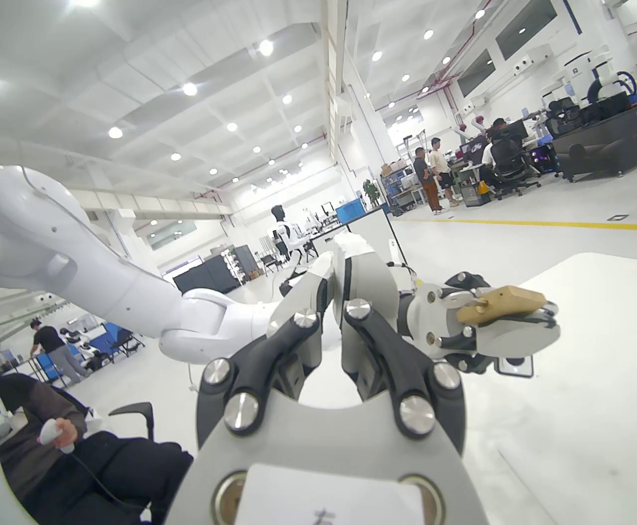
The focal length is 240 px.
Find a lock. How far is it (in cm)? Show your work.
Location: (502, 303)
Edges: (496, 288), (504, 317)
Apparent size = √((504 − 496)² + (317 − 288)²) = 30 px
True size ≈ 2.1 cm
Distance = focal length × true size ÷ apparent size = 240 × 2.1 ÷ 30 = 16.8 cm
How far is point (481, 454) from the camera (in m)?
0.276
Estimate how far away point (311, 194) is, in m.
6.418
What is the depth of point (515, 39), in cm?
466.3
